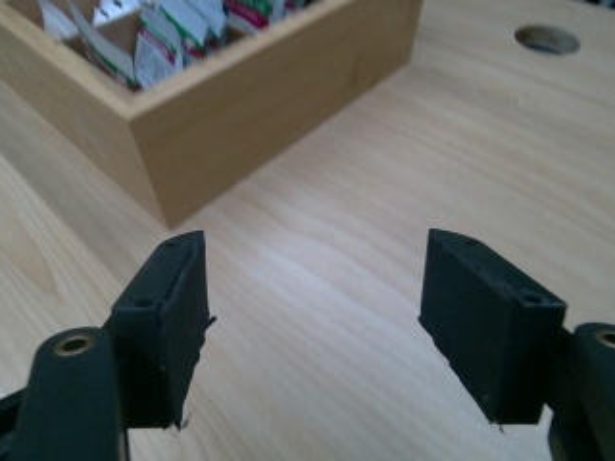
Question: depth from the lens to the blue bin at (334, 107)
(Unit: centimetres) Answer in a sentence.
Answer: I can't tell, because I don't see any blue bin.

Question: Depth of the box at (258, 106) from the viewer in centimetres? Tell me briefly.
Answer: Maybe 22.0 cm.

